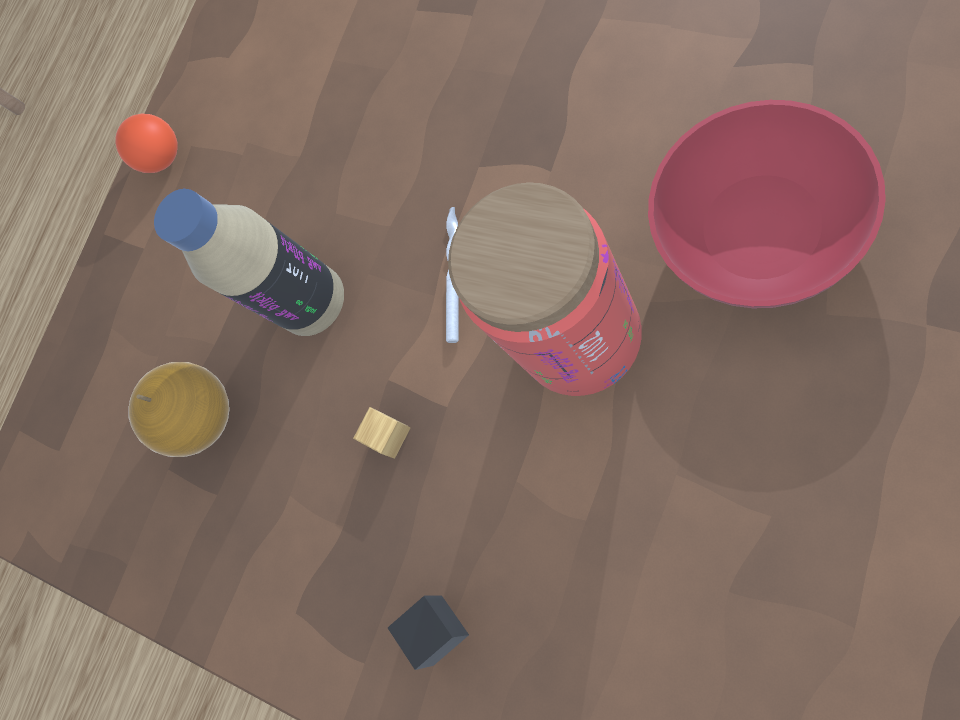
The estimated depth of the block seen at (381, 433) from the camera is 48 cm.
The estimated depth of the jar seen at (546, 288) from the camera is 35 cm.
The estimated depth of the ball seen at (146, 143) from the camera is 59 cm.
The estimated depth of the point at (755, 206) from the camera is 47 cm.
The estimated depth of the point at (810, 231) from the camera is 45 cm.
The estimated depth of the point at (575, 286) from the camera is 35 cm.
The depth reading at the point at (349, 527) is 50 cm.
